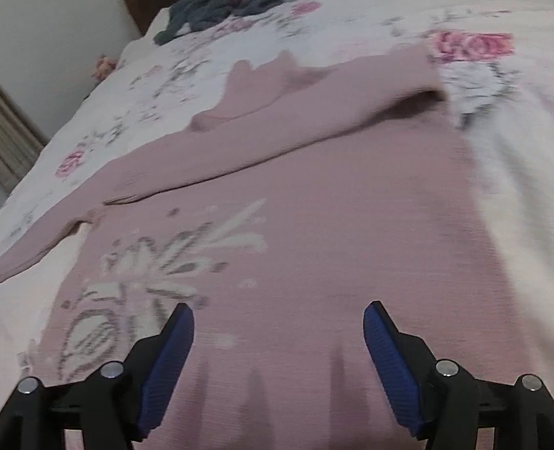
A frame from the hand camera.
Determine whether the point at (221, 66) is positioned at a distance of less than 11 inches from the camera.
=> no
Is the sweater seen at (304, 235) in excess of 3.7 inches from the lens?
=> yes
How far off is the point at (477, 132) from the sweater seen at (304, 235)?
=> 6.4 inches
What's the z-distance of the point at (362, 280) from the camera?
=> 6.9 inches
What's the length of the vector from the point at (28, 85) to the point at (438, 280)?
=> 76.3 inches
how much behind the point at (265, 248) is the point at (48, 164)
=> 19.5 inches
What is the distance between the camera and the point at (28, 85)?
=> 46.2 inches
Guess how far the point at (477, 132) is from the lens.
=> 8.0 inches
